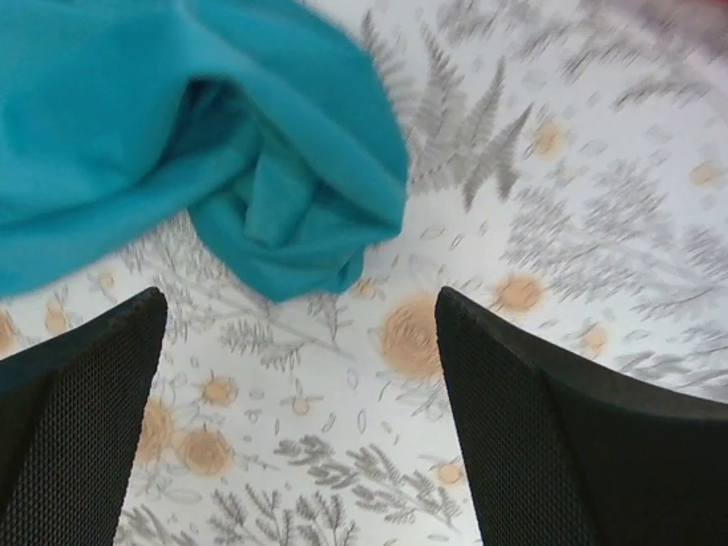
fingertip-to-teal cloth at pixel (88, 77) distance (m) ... 0.171
